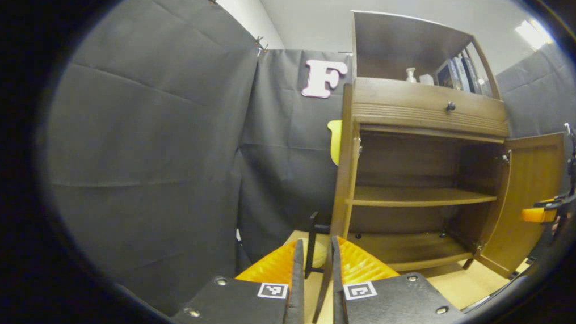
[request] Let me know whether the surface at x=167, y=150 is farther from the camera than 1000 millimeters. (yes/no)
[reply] No.
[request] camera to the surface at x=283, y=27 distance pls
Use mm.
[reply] Approx. 1948 millimeters.
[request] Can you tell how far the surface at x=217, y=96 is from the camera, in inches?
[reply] Approx. 32 inches.
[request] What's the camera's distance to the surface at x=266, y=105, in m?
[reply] Approx. 1.05 meters.
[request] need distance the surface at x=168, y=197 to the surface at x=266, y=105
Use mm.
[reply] Approx. 792 millimeters.
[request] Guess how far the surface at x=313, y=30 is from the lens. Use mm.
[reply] Approx. 1912 millimeters.
